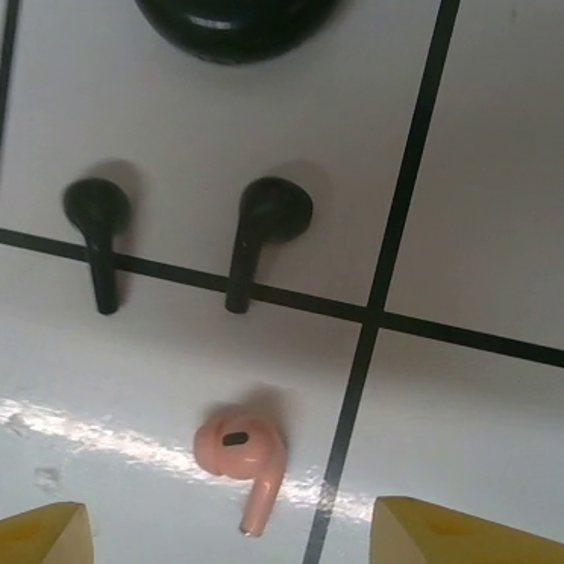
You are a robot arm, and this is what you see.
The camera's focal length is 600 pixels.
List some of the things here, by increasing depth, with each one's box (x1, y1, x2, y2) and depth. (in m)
1. black wireless earbud: [224, 177, 314, 314]; 0.131 m
2. black wireless earbud: [62, 179, 130, 315]; 0.139 m
3. pink wireless earbud: [194, 415, 287, 537]; 0.140 m

